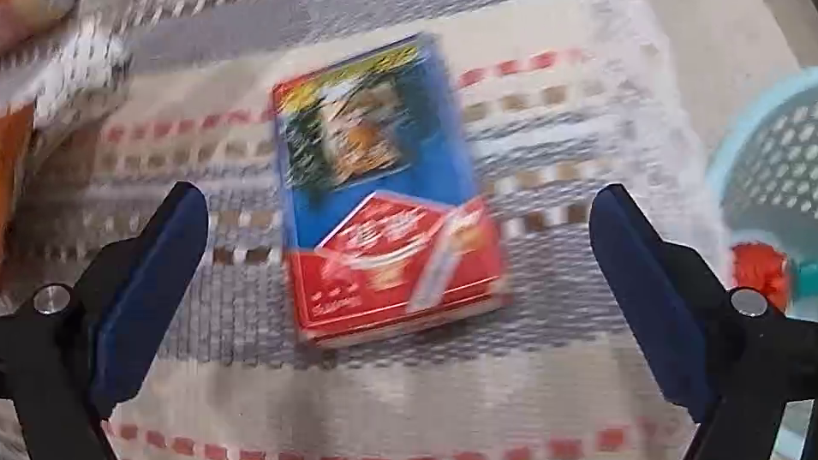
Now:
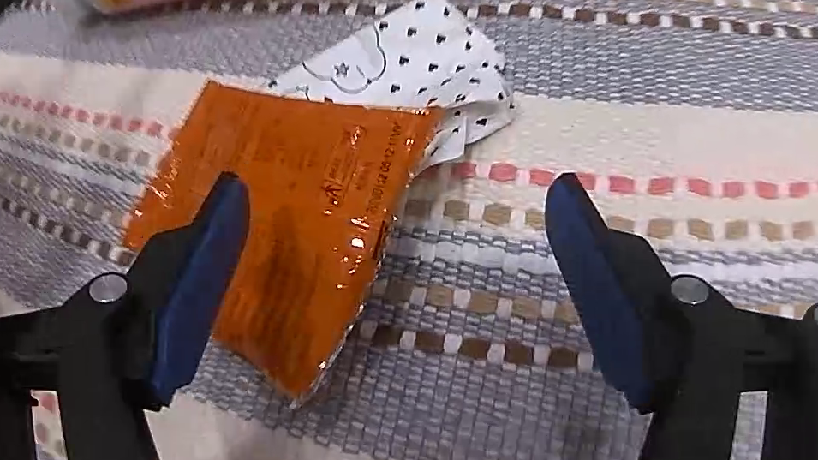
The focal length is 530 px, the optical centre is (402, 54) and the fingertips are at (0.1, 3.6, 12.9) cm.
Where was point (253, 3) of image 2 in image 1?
[16, 57]
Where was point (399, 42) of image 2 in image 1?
[68, 62]
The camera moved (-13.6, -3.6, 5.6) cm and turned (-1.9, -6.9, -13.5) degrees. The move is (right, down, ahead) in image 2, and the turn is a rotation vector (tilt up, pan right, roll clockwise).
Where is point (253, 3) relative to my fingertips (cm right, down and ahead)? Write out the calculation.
Match in image 1: (16, 57)
Lens distortion: too large to triangulate
Depth ≈ 23.7 cm
Right of the camera ≈ -6.9 cm
Down from the camera ≈ -2.3 cm
From the fingertips = (right, down, depth) − fingertips = (-6.9, -2.3, 23.7) − (0.1, 3.6, 12.9) = (-7.0, -5.9, 10.8) cm
If I closed now, would that point be between the fingertips? no
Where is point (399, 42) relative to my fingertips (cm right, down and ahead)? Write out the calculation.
Match in image 1: (68, 62)
Lens distortion: too large to triangulate
Depth ≈ 19.4 cm
Right of the camera = (x − centre x) × depth / focal length = (399 − 402) × 19.4 / 530 = -0.1 cm
Down from the camera = (y − centre y) × depth / focal length = (42 − 54) × 19.4 / 530 = -0.4 cm
From the fingertips = (right, down, depth) − fingertips = (-0.1, -0.4, 19.4) − (0.1, 3.6, 12.9) = (-0.2, -4.0, 6.5) cm
If I closed now, would that point be between the fingertips? no
